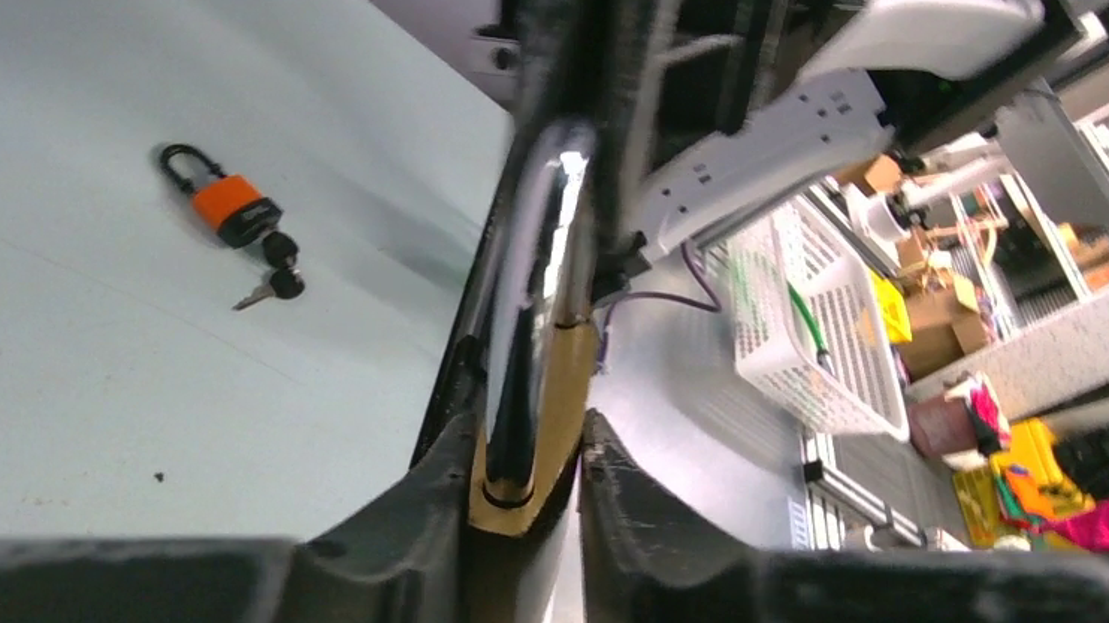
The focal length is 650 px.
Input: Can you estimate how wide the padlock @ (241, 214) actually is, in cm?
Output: around 3.5 cm
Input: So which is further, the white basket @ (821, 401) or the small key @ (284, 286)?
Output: the white basket
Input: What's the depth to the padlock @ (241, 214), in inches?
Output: around 17.2 in
